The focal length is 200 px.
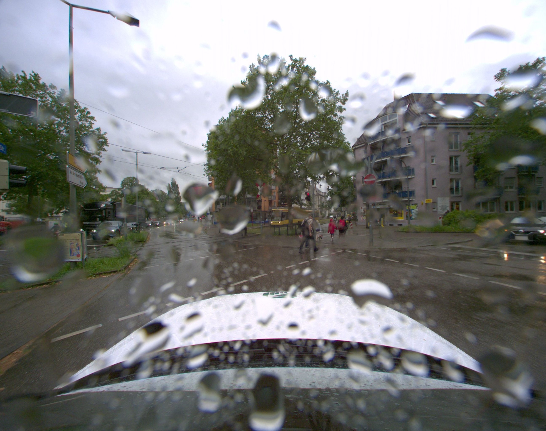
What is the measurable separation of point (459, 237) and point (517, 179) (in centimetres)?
2253

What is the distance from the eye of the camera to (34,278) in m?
5.60

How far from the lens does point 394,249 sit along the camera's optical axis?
383 inches

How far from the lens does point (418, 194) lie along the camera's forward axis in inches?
976

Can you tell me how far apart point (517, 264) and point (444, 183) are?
75.4 ft

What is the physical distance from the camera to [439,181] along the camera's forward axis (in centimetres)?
2436

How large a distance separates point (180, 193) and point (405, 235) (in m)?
30.7

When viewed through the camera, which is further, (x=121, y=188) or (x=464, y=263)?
(x=121, y=188)

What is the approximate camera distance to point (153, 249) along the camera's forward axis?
11.7m

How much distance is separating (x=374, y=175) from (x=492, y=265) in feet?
18.8

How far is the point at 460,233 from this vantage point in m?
15.5

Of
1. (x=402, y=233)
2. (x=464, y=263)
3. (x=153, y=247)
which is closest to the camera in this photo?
(x=464, y=263)

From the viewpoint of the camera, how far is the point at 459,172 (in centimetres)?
2454

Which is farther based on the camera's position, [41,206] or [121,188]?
[121,188]

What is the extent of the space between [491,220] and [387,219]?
11.4 m

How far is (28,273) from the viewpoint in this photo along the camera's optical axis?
5891 mm

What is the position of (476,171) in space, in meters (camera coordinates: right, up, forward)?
(20.76, 4.37, 21.21)

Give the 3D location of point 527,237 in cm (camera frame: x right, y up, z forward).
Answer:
(1198, -111, 977)

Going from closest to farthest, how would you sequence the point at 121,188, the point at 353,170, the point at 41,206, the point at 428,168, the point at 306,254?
the point at 306,254
the point at 353,170
the point at 428,168
the point at 41,206
the point at 121,188

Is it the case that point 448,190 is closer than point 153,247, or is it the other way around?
point 153,247

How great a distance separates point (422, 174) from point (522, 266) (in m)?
22.3

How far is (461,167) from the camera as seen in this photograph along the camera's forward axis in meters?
24.6

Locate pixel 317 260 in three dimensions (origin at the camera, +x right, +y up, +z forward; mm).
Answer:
(2594, -2881, 12981)
